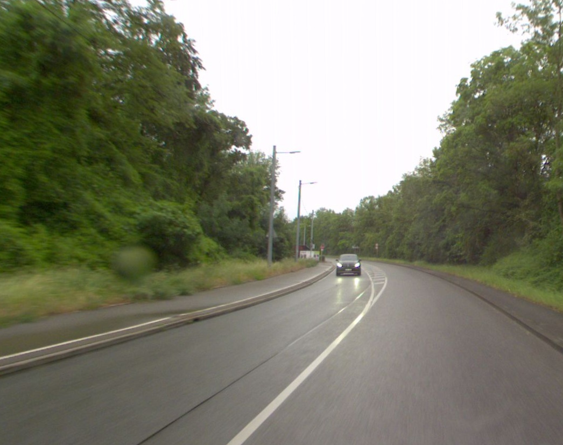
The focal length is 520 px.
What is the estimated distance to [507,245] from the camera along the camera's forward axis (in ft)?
114

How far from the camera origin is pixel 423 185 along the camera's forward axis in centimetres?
5788

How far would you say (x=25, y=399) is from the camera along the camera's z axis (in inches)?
255

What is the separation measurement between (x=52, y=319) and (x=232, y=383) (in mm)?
7224

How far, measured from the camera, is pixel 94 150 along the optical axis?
2750 centimetres

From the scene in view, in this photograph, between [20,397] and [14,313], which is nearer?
[20,397]

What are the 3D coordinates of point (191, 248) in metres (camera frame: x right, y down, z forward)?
(-3.44, 1.12, 23.99)

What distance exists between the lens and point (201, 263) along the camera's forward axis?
87.1ft

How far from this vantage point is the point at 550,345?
7.62 m

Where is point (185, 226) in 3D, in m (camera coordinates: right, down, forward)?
(-3.62, 0.18, 23.70)

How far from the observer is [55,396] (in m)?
6.64

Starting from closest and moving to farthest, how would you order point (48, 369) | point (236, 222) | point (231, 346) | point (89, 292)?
point (48, 369) → point (231, 346) → point (89, 292) → point (236, 222)

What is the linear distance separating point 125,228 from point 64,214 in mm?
2032

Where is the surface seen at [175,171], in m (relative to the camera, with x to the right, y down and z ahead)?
(-6.79, -3.45, 40.31)

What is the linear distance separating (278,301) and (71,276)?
6.00m

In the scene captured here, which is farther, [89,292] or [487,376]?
[89,292]

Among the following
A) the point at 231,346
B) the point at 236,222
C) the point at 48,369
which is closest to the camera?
the point at 48,369

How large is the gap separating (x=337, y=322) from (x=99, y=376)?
5743 mm

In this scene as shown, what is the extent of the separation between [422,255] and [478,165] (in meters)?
36.6

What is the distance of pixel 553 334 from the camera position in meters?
8.10

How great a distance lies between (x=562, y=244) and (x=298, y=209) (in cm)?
3718

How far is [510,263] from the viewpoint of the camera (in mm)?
25153

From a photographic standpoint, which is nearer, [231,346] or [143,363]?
[143,363]
